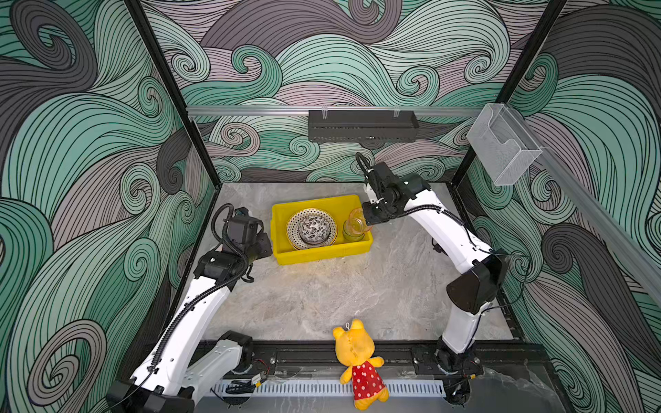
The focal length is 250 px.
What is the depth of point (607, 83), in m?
0.600
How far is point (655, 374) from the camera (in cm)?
51.7
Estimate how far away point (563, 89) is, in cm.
71.2
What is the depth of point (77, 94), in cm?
57.3
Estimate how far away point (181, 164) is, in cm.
98.4
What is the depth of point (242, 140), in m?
1.102
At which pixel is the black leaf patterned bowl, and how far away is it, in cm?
(313, 229), 96.5 cm
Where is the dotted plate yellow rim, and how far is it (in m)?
(308, 228), 0.959 m
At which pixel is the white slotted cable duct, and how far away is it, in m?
(416, 388), 0.712 m
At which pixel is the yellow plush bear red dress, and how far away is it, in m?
(355, 347), 0.703 m
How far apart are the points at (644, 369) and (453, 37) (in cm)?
96.4
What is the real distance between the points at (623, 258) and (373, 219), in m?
0.542
